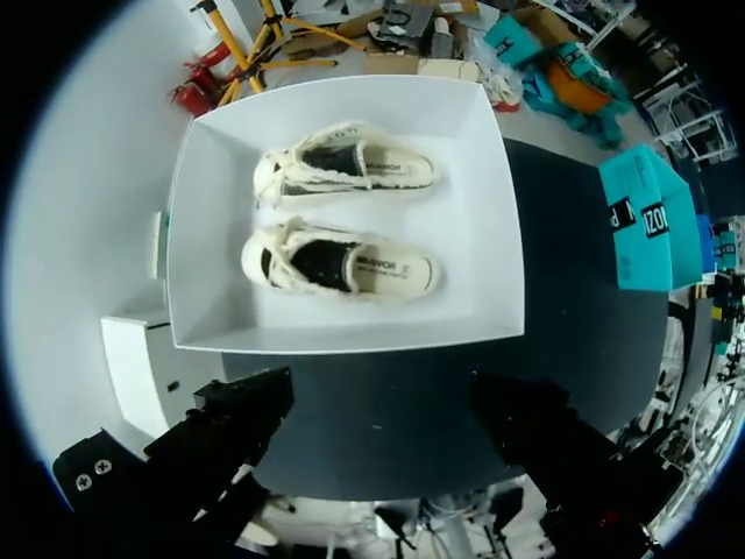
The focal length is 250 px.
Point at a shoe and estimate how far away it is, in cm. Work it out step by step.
Location: (298, 256)
Edge pixels: (333, 293), (347, 232)
Size in the image = sqrt((347 - 333)^2 + (293 - 232)^2) = 63 px
True size ≈ 7.0 cm
Distance = focal length * true size / size in the image = 250 * 7.0 / 63 = 27.8 cm
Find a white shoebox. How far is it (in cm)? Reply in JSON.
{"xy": [463, 224], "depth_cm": 34.4}
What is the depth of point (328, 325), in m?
0.341
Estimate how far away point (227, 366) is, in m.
0.340
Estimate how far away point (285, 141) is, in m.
0.321
